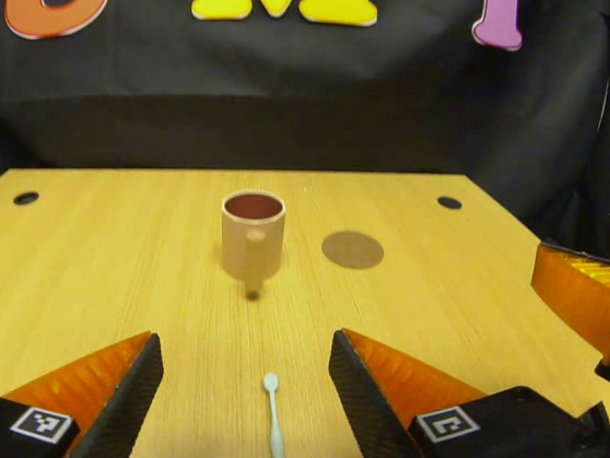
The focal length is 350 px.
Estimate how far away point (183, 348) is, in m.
0.299
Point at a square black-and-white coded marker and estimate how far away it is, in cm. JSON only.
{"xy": [44, 424], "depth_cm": 6.0}
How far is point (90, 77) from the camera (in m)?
0.556
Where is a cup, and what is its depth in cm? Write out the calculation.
Position in the image: (253, 209)
Edge pixels: (222, 242), (281, 242)
Apparent span = 281 - 222 = 59 px
Physical span: about 6.2 cm
Distance = focal length * physical span / apparent span = 350 * 6.2 / 59 = 36.8 cm
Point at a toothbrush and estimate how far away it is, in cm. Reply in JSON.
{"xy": [272, 380], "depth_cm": 26.5}
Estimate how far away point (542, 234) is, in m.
0.640
